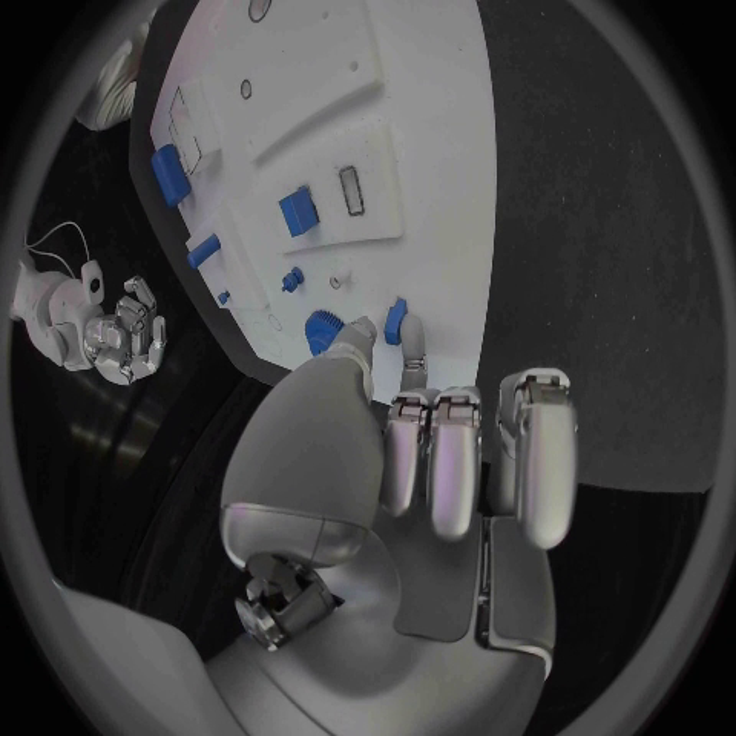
Prompt: Please report the distance between the lens and the point at 302,144. Use cm. Round it. Digits only.
Response: 10

Prompt: Please report the distance between the lens and the small blue peg at pixel 397,321. Use cm. Round it. Digits only.
Response: 14

Prompt: Please report the distance between the lens and the point at 282,192. Use cm. Round it. Digits only.
Response: 12

Prompt: Please report the distance between the lens and the point at 253,200. Use cm. Round it. Digits only.
Response: 14

Prompt: Please report the distance between the lens and the point at 528,226. Use cm. Round it. Digits only.
Response: 8

Prompt: Please report the distance between the lens and the point at 238,204. Use cm. Round it. Digits only.
Response: 15

